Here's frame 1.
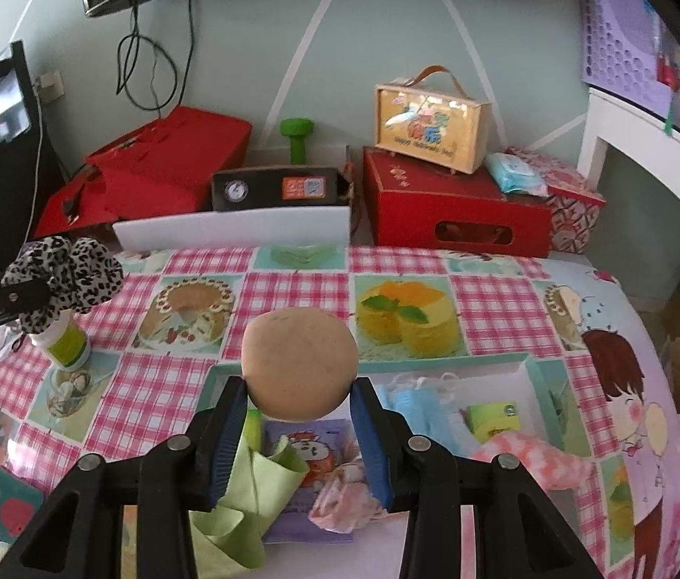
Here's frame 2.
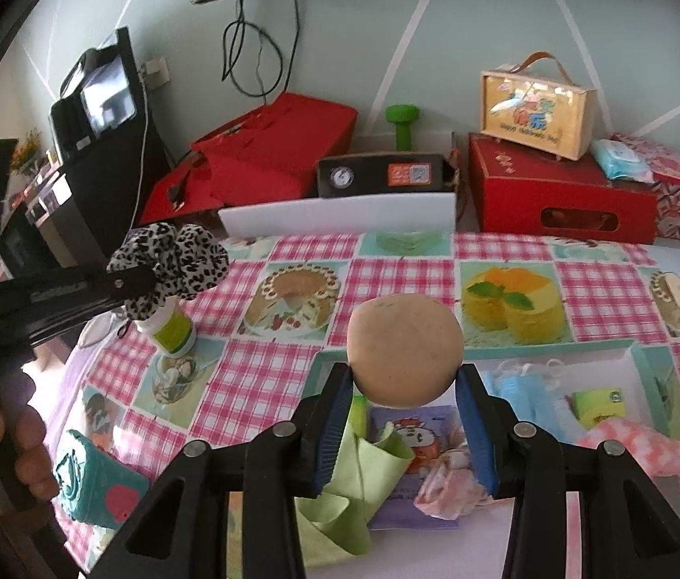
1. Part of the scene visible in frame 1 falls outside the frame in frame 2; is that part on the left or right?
right
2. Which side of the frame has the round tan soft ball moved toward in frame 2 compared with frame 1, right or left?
right
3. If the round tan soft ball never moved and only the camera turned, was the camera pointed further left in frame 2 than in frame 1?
yes
